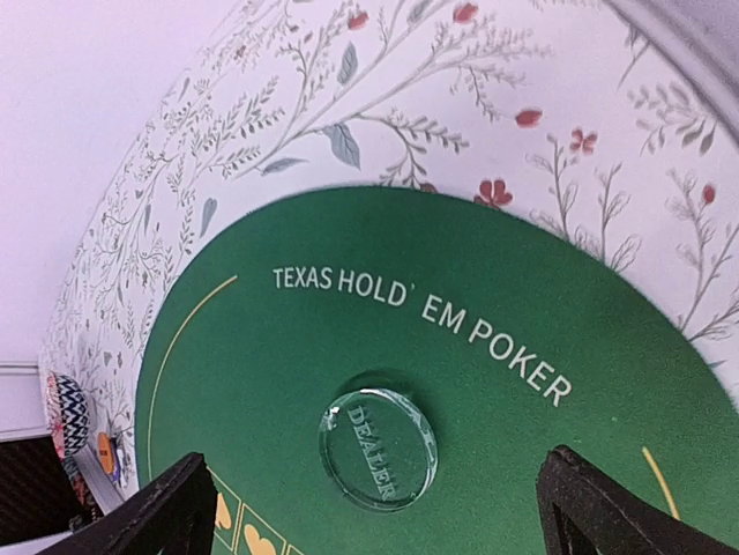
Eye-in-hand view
The spot at pixel column 401, row 364 lies at roughly 17 centimeters from the camera.
The spot at pixel column 423, row 382 sits 16 centimeters from the camera.
The 3D distance between the spot at pixel column 423, row 382 and the spot at pixel column 77, row 179 comes to 49 centimeters.
